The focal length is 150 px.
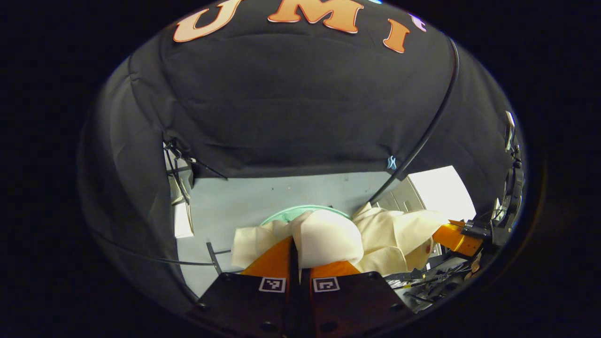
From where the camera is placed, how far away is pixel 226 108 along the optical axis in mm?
604

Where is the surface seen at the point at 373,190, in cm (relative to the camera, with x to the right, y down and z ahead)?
(63.2, 18.6, 118.8)

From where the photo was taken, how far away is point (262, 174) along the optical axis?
109.5 cm

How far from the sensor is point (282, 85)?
21.93 inches

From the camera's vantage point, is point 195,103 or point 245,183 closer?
point 195,103

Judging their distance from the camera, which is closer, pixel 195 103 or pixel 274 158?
pixel 195 103

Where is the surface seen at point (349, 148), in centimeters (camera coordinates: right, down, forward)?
(34.1, -18.8, 100.9)

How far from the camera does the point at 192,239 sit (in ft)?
2.315

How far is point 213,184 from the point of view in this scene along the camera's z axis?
3.361 ft

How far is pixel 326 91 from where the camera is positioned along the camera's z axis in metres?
0.613

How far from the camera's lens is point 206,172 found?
1.029m

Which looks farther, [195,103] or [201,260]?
[201,260]

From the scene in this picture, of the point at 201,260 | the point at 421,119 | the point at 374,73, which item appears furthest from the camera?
the point at 421,119

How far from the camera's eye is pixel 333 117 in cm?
75.8

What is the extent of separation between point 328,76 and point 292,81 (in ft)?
0.541

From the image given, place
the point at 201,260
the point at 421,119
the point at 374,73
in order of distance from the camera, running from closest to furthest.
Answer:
1. the point at 374,73
2. the point at 201,260
3. the point at 421,119

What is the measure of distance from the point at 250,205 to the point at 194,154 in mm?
562

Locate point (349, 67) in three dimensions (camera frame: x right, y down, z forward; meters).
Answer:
(0.216, -0.530, 0.492)

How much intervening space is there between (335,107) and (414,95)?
572 millimetres

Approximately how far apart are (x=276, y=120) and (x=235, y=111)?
0.722ft

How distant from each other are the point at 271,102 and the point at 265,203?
0.730 m

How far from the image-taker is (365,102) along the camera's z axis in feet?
2.238

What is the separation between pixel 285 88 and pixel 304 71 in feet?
0.415
